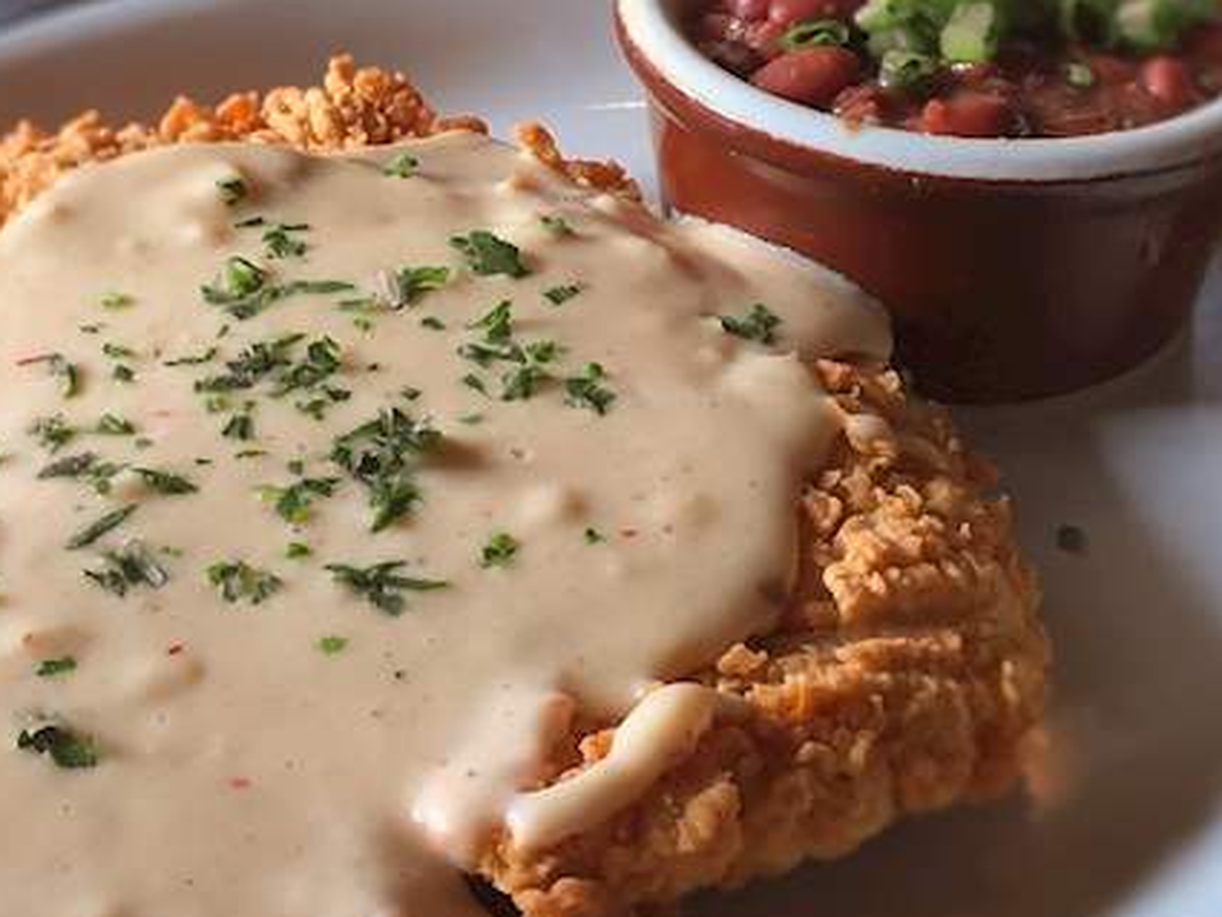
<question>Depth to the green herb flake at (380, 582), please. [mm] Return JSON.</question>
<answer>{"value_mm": 338}</answer>
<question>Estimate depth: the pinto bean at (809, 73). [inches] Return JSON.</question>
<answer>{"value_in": 15.5}</answer>
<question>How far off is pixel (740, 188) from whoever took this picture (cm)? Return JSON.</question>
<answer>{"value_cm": 39.9}</answer>
